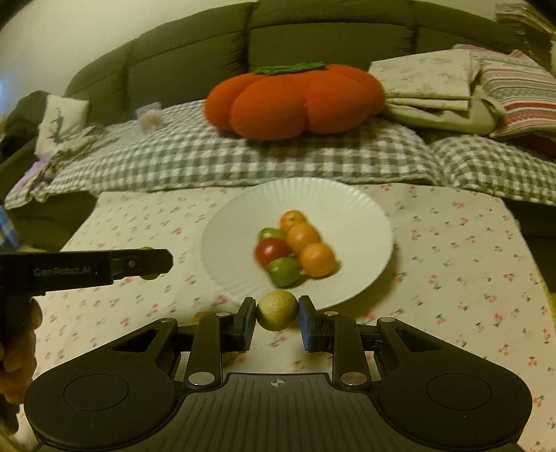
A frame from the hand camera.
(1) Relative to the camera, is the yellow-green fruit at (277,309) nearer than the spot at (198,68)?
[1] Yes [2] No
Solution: 1
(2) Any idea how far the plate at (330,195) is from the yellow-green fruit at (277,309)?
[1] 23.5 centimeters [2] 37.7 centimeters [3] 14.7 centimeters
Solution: 1
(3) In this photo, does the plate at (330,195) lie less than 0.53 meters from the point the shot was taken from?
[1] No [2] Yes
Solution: 2
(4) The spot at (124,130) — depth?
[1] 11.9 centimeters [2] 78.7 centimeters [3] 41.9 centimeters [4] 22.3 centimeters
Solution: 2
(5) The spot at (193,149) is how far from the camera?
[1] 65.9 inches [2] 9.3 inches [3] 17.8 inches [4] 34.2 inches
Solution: 3
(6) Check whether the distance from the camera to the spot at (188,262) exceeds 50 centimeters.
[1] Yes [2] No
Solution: 2
